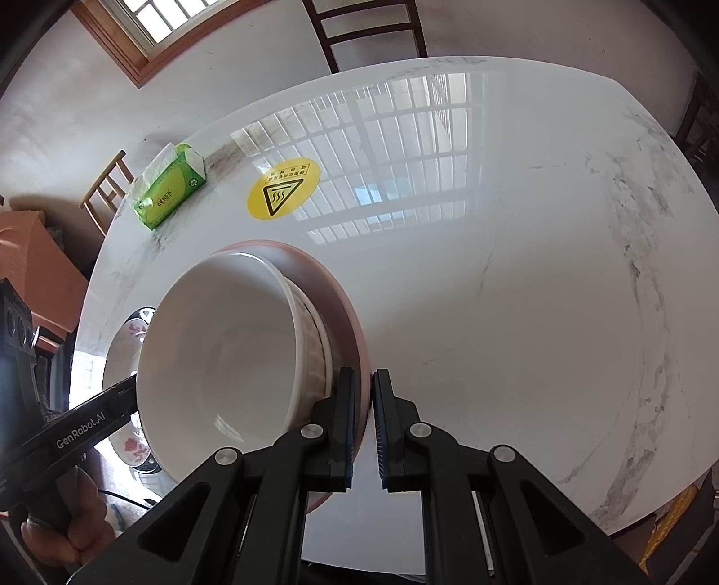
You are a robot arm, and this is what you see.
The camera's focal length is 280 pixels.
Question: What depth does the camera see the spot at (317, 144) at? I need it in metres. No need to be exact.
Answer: 0.31m

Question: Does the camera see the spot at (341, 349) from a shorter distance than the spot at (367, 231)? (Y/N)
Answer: Y

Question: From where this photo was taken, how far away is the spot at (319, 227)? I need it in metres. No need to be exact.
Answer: 0.26m

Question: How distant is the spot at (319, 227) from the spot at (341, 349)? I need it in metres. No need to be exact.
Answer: 0.17m

